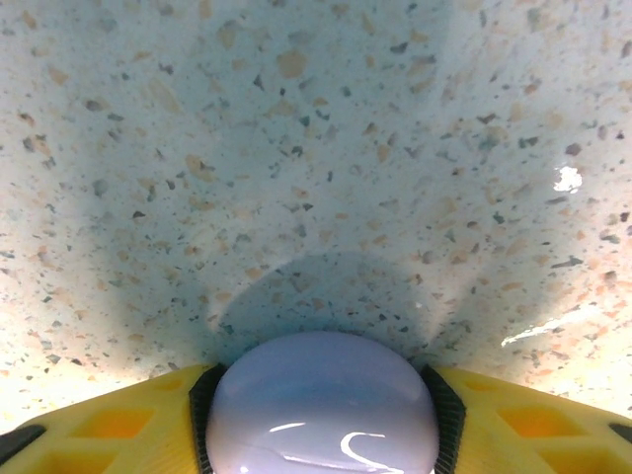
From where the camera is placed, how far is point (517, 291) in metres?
0.078

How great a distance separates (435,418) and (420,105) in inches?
2.45

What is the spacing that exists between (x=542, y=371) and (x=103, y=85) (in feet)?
0.347

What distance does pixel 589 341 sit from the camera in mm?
83

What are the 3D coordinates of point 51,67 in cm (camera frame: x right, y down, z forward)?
(-4.3, -2.8, 6.2)

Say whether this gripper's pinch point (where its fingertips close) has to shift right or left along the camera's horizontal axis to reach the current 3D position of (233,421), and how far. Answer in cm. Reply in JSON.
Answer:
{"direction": "left", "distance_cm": 1.8}

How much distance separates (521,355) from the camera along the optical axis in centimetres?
8.6

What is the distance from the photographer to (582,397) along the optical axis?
9.1 cm

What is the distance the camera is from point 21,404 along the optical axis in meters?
0.103

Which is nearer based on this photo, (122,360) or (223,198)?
(223,198)

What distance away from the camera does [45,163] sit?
0.070 metres

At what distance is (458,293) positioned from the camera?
0.079 m

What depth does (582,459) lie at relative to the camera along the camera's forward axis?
0.057 meters

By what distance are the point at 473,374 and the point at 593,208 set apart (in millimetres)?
40

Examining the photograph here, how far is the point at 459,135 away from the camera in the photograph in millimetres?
64

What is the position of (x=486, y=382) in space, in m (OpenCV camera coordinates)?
(0.034, 0.028, 0.077)

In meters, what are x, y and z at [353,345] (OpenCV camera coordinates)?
(0.007, 0.021, 0.079)

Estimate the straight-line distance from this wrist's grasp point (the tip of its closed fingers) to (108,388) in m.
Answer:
0.056

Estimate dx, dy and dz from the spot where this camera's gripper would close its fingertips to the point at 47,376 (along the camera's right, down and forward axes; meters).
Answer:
(-0.070, 0.000, 0.004)

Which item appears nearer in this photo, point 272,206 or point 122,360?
point 272,206

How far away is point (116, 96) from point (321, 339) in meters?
0.058

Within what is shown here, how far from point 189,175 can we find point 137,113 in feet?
0.043

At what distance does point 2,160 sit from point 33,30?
0.082ft
